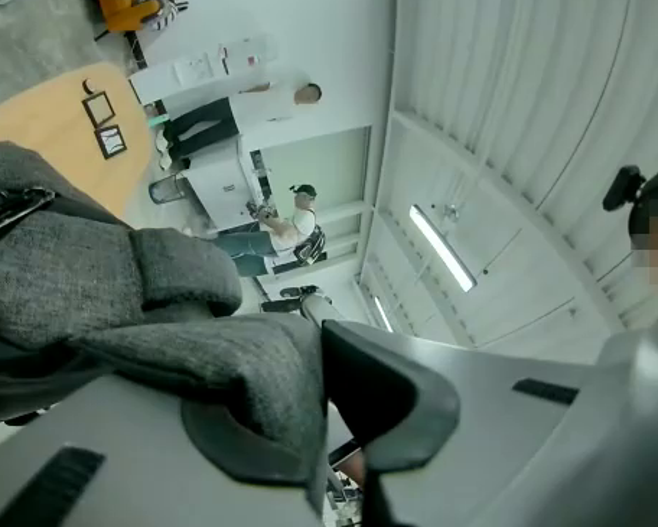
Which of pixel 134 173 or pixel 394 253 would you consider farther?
pixel 394 253

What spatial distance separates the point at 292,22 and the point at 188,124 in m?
1.33

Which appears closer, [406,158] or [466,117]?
[466,117]

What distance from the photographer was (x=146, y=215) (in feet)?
3.97

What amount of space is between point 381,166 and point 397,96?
1.12 m

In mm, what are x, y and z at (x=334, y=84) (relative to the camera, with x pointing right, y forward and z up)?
(81, 1782, 1836)

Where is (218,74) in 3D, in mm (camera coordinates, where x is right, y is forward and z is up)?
(-868, 1181, 1462)

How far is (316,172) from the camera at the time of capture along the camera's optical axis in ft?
9.34

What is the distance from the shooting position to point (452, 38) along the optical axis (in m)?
1.10

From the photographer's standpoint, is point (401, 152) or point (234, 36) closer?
point (234, 36)

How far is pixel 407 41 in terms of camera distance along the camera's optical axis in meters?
1.41

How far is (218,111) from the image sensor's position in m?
1.50

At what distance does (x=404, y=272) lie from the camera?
12.035ft

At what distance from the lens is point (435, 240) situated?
6.974ft

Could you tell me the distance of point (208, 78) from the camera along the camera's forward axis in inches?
46.39

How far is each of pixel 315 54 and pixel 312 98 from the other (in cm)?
44.7

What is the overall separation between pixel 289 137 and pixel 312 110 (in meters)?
0.40

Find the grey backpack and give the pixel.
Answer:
(42, 276)
